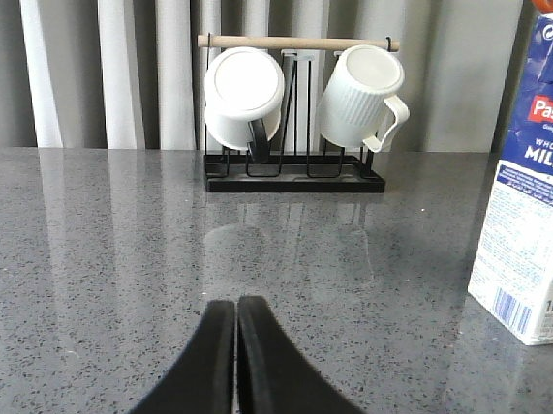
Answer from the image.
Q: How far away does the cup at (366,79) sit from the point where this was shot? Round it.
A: 52 centimeters from the camera.
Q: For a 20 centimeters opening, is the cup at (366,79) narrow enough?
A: yep
